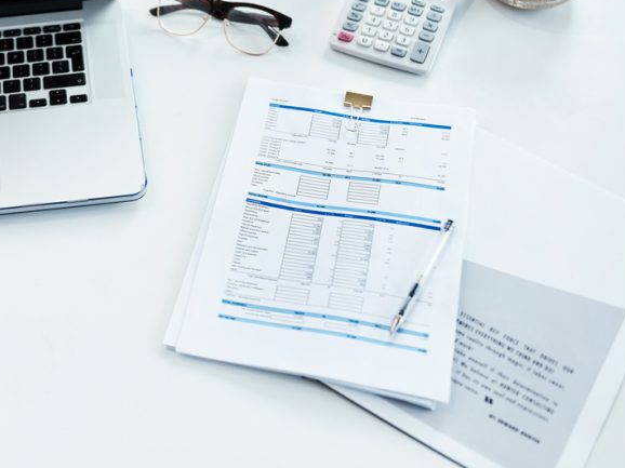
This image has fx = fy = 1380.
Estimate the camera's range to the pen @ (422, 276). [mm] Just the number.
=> 1173
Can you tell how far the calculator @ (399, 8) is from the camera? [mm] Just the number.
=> 1336
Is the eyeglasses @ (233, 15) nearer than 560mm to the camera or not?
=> No.
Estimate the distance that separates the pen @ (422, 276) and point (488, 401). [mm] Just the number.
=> 118
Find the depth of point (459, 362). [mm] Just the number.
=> 1141
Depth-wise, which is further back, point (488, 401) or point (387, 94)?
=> point (387, 94)
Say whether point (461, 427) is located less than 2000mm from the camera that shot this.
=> Yes.
